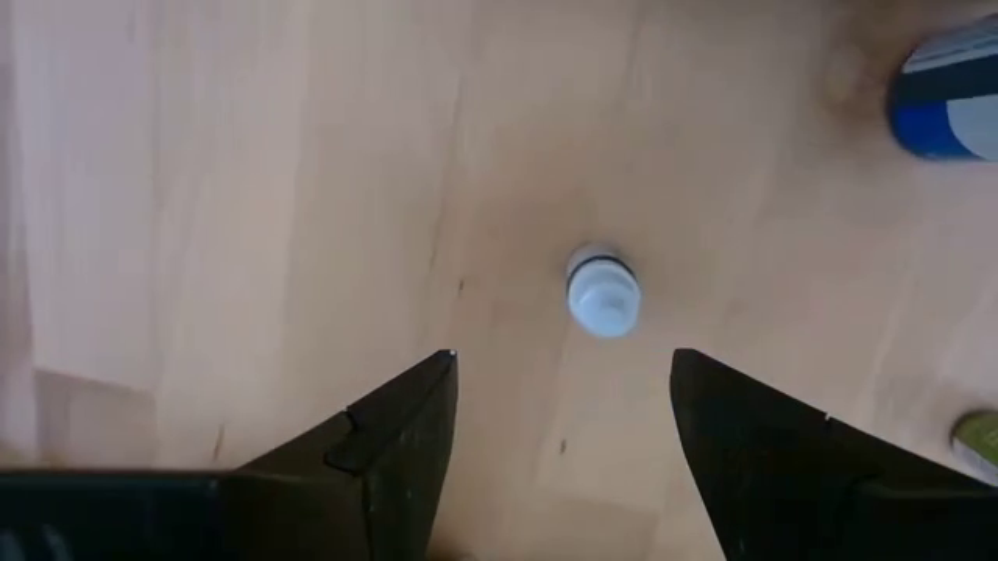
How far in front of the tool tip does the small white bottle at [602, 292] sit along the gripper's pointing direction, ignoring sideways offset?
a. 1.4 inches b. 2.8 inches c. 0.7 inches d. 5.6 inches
c
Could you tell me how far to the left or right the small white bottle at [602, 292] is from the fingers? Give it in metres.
right by 0.014 metres
